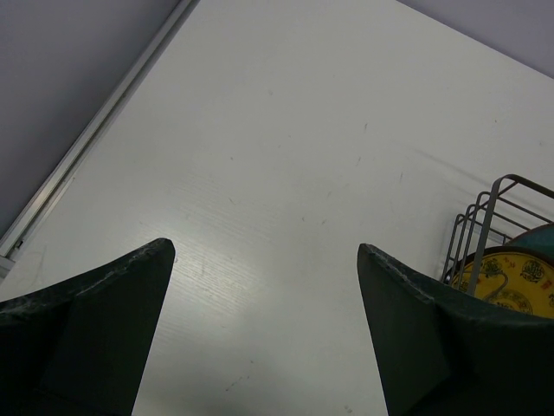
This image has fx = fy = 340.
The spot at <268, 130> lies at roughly 44.9 cm from the camera.
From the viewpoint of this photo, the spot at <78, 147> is 40.3 cm away.
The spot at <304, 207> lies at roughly 42.7 cm from the camera.
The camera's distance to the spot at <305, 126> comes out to 46.2 cm.
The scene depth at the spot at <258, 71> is 47.4 cm.
